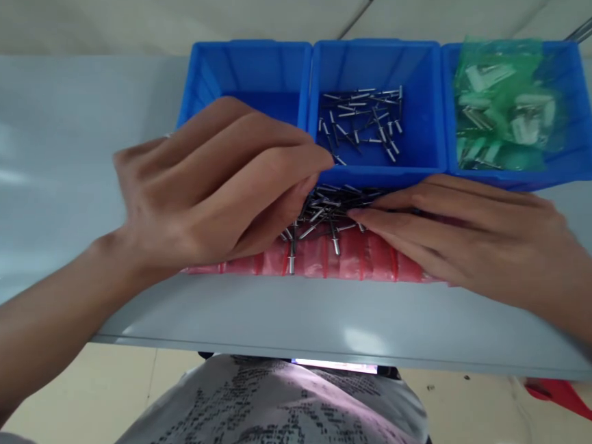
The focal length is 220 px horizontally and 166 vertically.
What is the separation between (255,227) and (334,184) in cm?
10.5

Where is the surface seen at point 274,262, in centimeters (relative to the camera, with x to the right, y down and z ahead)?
(-1.7, 4.3, 16.8)

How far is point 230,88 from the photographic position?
0.225 metres

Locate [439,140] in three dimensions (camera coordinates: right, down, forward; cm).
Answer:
(10.2, -7.6, 15.9)

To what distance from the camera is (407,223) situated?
0.400 feet

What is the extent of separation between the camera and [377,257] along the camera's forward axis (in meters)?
0.172

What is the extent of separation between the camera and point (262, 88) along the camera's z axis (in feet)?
0.728

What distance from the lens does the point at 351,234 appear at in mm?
181

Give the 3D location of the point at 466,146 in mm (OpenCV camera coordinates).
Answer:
(132, -77, 174)

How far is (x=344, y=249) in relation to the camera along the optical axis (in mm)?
174

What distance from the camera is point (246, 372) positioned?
27.4 centimetres

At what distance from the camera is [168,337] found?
19.1 centimetres

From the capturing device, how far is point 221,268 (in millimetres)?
171
